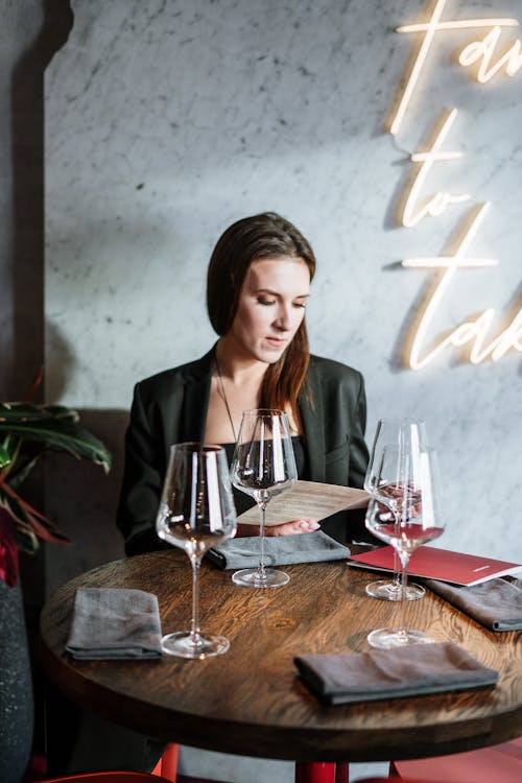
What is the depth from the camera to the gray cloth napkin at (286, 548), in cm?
171.5
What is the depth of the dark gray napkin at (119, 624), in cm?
130.0
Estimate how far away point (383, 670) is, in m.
1.141
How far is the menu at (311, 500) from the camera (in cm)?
182.4
